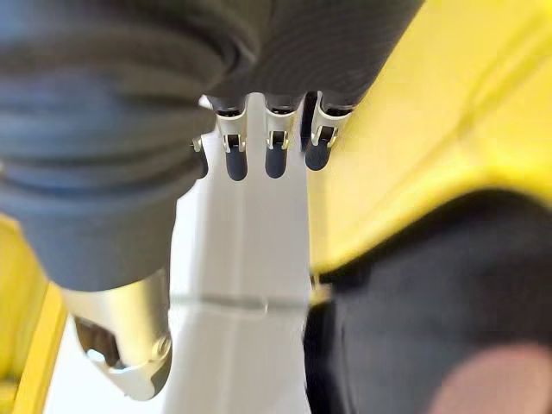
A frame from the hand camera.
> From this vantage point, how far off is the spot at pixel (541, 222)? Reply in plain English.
Roughly 13.5 centimeters from the viewpoint.
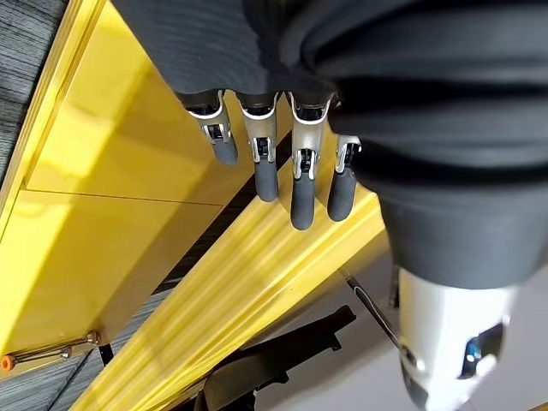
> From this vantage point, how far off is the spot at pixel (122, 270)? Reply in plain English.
Roughly 62.6 centimeters from the viewpoint.
